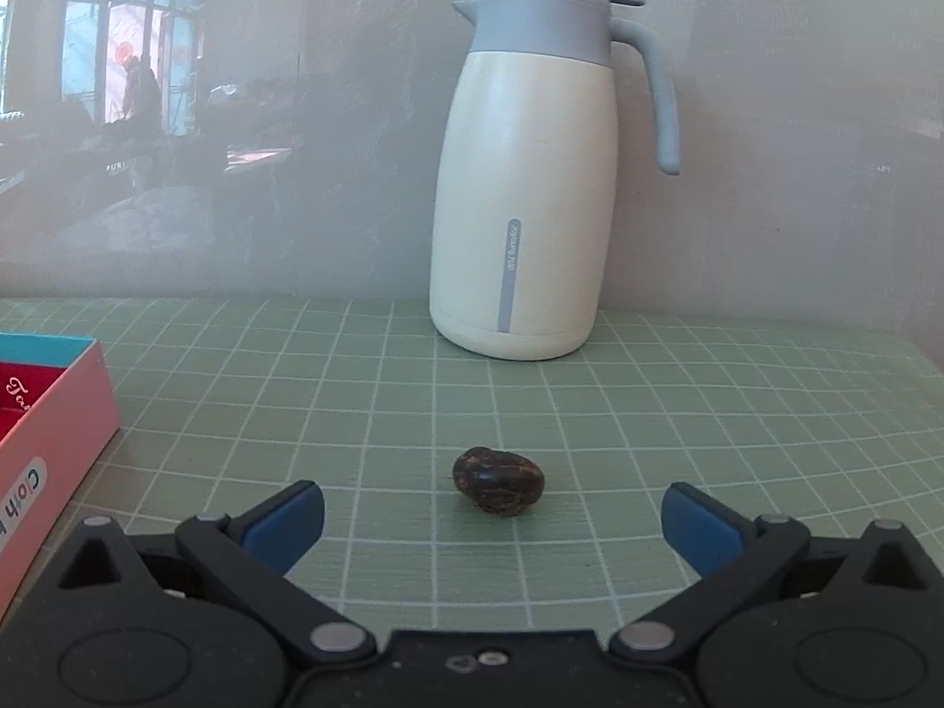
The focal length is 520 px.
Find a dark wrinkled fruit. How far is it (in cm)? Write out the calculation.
Location: (498, 478)
Endpoints: (452, 473), (543, 491)
Apparent size = √((543 − 452)² + (491 − 473)²) = 93 px
True size ≈ 4.1 cm
Distance = focal length × true size ÷ apparent size = 520 × 4.1 ÷ 93 = 22.9 cm
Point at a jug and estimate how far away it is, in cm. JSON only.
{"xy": [528, 203], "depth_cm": 32.2}
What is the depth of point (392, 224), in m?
0.45
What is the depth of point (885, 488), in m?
0.27
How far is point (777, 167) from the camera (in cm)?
44.0
